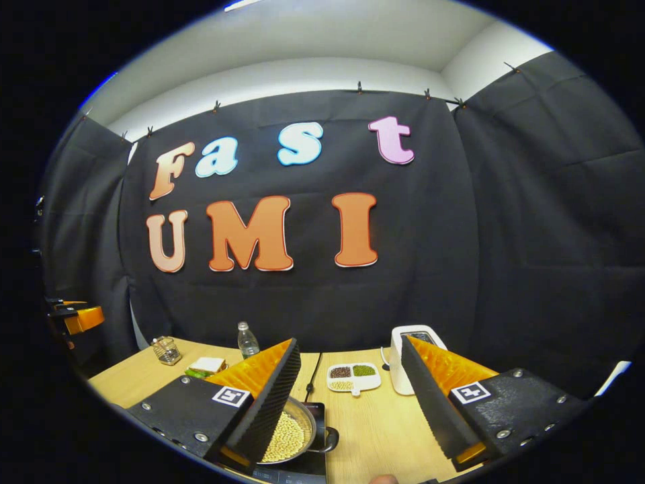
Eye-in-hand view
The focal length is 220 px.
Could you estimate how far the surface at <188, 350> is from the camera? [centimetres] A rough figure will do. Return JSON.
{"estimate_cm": 66}

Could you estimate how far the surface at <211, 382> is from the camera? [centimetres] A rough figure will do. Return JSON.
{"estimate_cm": 7}

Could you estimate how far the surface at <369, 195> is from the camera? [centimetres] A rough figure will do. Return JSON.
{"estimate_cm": 76}

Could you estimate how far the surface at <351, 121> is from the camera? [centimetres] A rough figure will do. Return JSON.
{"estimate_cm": 79}

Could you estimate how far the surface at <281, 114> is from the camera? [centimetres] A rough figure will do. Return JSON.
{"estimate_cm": 81}

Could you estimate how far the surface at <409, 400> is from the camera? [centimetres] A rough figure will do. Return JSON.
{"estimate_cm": 35}

